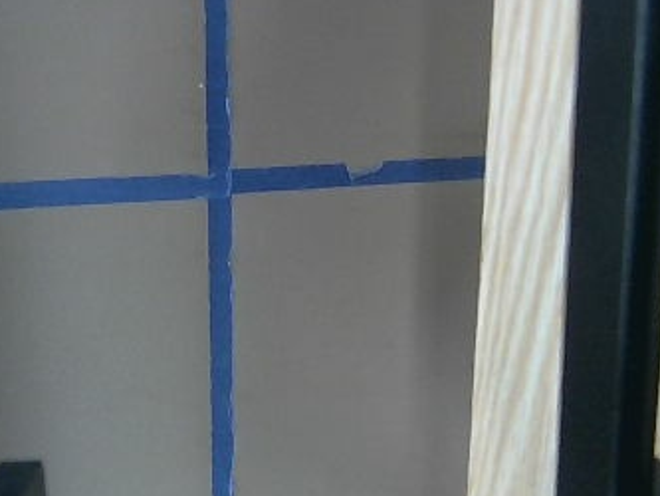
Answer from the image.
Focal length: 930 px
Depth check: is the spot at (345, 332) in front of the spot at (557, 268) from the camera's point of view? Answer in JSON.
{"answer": false}
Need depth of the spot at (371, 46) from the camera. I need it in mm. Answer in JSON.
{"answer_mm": 368}
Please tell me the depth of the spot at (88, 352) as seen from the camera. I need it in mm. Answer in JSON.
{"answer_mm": 353}
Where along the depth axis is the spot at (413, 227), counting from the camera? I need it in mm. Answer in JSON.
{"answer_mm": 393}
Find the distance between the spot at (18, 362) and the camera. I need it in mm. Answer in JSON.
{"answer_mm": 343}
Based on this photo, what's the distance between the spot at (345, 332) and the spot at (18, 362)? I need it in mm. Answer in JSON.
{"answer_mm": 134}
